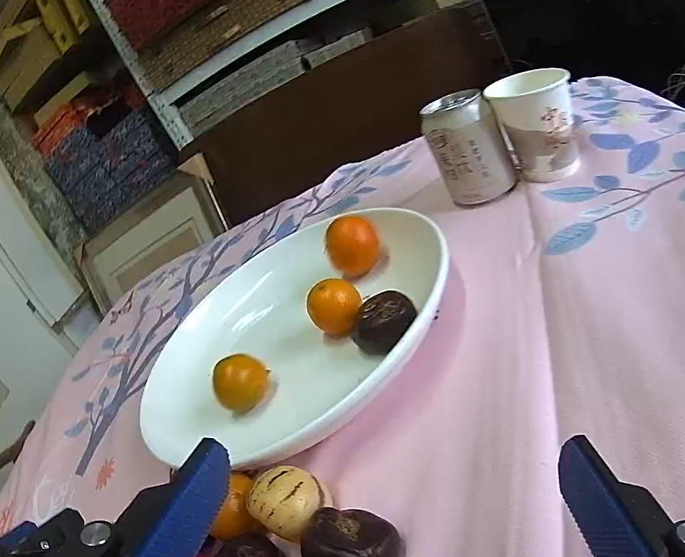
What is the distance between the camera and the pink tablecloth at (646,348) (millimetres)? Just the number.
167
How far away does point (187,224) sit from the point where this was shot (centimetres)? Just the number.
127.3
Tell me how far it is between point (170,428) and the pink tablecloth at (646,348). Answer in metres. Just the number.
0.300
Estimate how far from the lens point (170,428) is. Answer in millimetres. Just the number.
288
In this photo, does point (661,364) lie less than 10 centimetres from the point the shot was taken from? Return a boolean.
False
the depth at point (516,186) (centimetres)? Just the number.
35.8
